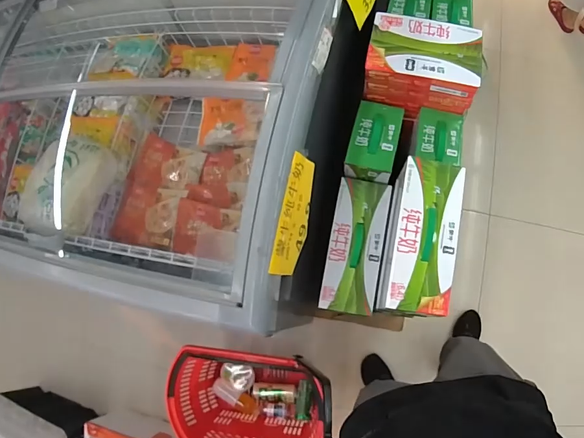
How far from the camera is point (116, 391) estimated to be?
4.905ft

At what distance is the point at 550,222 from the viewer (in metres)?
1.29

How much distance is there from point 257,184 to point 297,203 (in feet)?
0.28

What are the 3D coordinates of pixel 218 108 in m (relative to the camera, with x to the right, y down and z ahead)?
(-0.205, -0.292, 1.029)

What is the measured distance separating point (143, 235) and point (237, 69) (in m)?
0.50

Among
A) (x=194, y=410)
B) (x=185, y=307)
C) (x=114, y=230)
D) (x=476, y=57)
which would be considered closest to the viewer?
(x=185, y=307)

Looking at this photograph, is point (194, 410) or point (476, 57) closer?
point (476, 57)

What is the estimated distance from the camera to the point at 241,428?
113.8 centimetres

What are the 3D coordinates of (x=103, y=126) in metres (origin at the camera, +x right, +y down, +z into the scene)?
(-0.537, -0.261, 1.004)

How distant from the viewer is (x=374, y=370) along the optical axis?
1.31 meters

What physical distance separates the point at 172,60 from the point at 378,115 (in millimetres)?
662

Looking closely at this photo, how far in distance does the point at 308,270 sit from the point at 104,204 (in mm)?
606

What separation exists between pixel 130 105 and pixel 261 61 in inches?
15.09

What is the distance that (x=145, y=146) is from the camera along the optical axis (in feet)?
3.54

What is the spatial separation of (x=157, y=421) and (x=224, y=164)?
3.560 ft

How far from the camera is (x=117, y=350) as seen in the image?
5.005 ft

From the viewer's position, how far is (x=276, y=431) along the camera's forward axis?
3.728ft

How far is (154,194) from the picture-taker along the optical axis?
1.01m

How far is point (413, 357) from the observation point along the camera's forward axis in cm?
127.1

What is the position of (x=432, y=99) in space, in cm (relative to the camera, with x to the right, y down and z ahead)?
(33.3, -30.2, 91.3)

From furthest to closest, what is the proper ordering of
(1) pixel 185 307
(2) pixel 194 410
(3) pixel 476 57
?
1. (2) pixel 194 410
2. (3) pixel 476 57
3. (1) pixel 185 307

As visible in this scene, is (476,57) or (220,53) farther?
(220,53)
